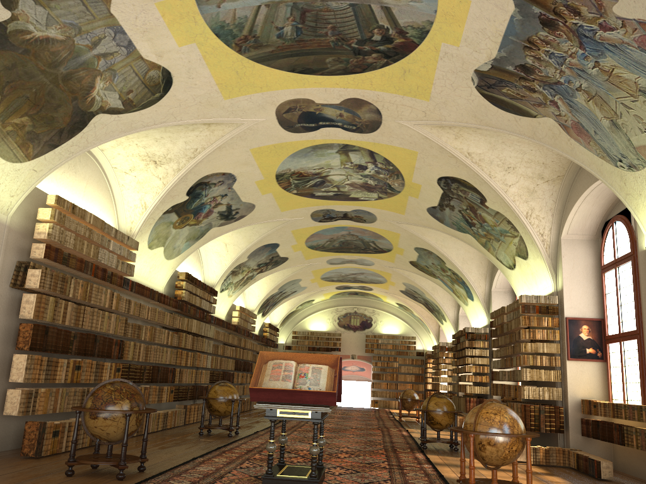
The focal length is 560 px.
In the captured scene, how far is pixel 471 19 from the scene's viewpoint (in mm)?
8553

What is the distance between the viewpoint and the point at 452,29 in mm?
8958

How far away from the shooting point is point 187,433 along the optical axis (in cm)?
1516

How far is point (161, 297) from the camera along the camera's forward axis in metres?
16.2

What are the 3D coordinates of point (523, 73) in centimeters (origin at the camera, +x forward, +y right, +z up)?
(913, 328, 294)

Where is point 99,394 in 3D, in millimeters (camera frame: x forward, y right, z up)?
(8533, -3402, -2163)

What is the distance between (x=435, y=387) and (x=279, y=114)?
21353mm

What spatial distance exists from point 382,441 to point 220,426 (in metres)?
4.46

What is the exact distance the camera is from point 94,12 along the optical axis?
837 centimetres

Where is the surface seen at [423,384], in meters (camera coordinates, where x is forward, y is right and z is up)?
(37.00, 6.66, -8.71)

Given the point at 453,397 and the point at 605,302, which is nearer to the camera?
the point at 605,302

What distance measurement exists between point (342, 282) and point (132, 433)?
25658mm

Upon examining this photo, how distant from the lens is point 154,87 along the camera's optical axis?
1053 centimetres

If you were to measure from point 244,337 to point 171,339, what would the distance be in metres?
11.5

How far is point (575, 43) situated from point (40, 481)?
9692 millimetres

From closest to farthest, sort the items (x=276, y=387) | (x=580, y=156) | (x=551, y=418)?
(x=276, y=387) → (x=580, y=156) → (x=551, y=418)

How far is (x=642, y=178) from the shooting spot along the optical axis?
28.7 ft

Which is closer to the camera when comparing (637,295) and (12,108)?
(12,108)

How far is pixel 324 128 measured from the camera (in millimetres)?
13476

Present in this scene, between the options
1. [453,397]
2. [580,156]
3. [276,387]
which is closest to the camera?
[276,387]

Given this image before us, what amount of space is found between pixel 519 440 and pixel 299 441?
756 cm

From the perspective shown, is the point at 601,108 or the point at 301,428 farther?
the point at 301,428

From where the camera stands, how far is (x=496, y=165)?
42.8ft
